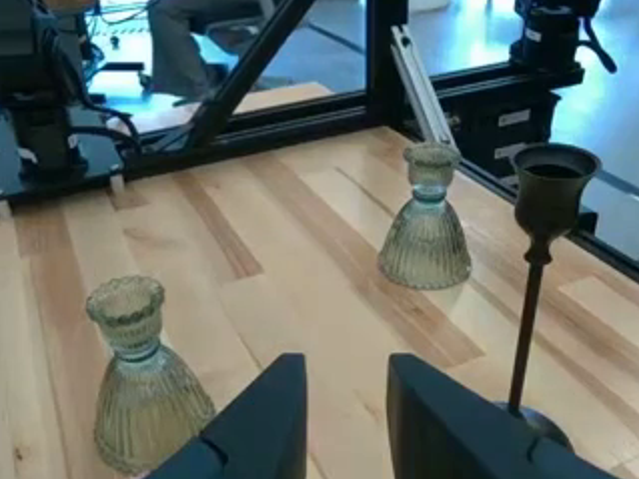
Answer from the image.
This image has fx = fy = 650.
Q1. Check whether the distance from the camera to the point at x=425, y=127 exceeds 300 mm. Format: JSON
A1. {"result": true}

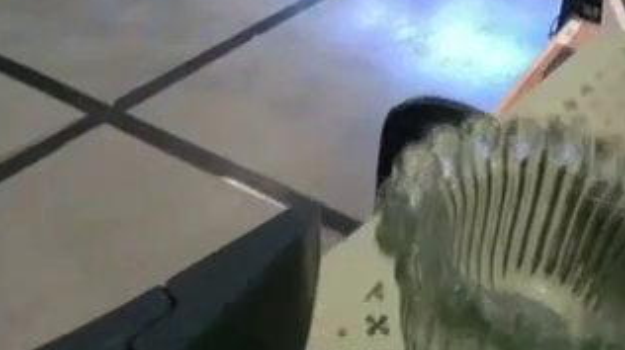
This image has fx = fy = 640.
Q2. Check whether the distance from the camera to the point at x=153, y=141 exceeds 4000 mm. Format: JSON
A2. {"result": false}

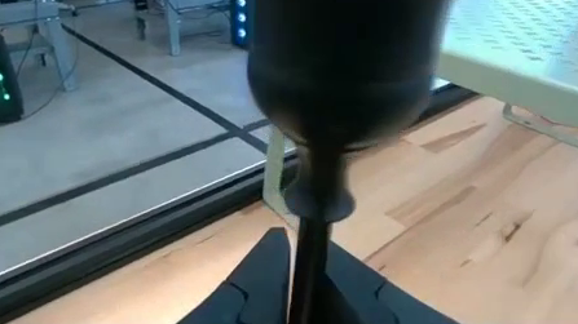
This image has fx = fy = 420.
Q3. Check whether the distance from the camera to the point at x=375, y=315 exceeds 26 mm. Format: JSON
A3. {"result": true}

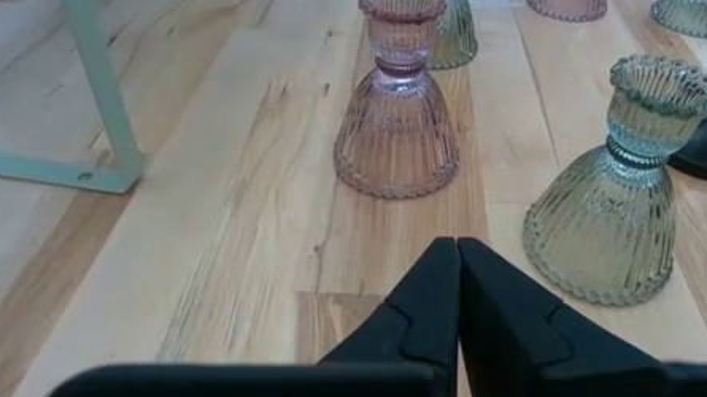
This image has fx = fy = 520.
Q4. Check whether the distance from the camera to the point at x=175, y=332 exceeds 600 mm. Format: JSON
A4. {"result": false}

